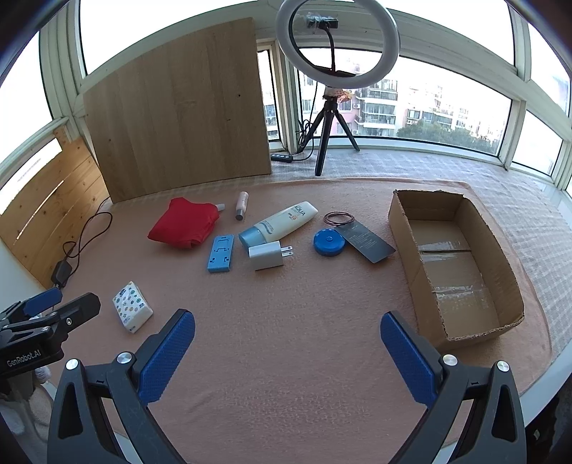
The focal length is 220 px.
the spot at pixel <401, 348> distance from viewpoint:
7 centimetres.
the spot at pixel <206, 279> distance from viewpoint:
31 centimetres.
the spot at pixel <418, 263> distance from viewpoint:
23 centimetres.
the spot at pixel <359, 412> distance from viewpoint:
17 centimetres.
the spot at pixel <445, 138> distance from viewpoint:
53 centimetres.
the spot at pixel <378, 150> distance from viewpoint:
55 centimetres.
